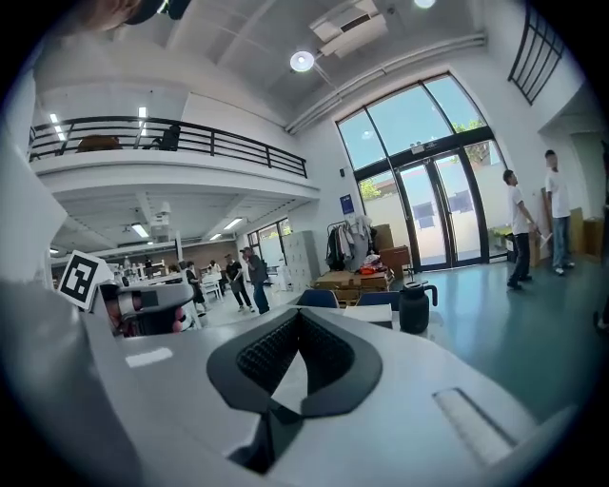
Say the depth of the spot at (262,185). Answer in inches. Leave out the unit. 95.3
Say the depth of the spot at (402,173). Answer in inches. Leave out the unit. 100.5
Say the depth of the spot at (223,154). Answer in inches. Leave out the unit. 83.9
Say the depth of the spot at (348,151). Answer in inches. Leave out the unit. 126.8
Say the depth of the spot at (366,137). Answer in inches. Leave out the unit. 112.6
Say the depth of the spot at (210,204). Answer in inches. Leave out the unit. 116.6
